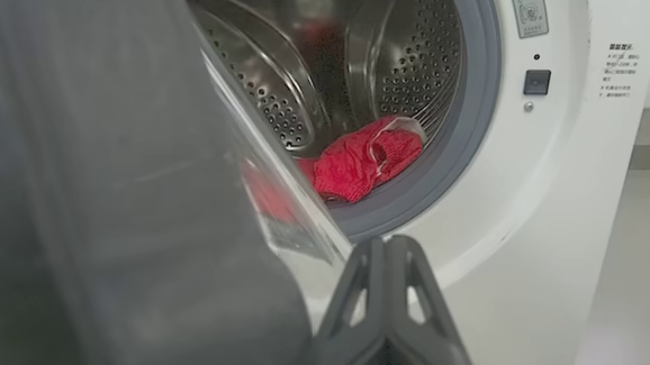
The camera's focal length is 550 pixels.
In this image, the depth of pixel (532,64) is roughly 44.8 centimetres.
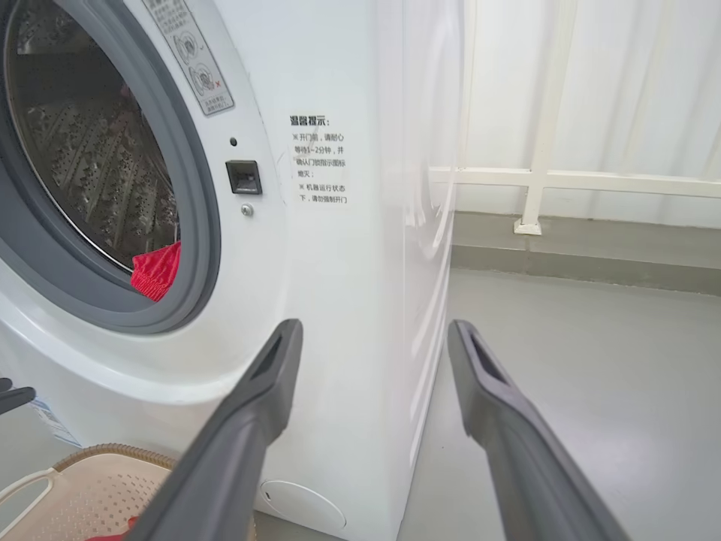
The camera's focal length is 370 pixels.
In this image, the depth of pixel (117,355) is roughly 40.8 centimetres.
